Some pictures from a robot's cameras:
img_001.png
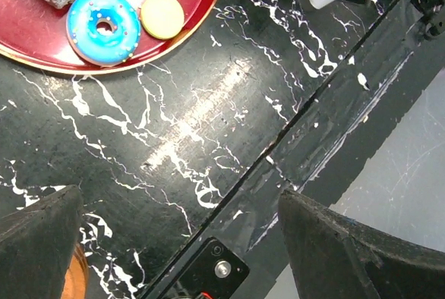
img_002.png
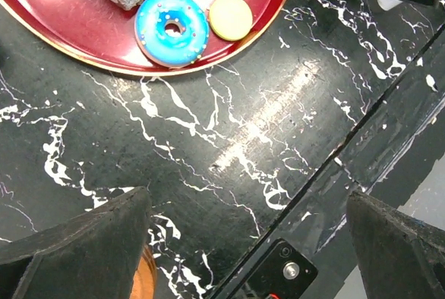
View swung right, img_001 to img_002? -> no
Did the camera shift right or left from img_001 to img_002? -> left
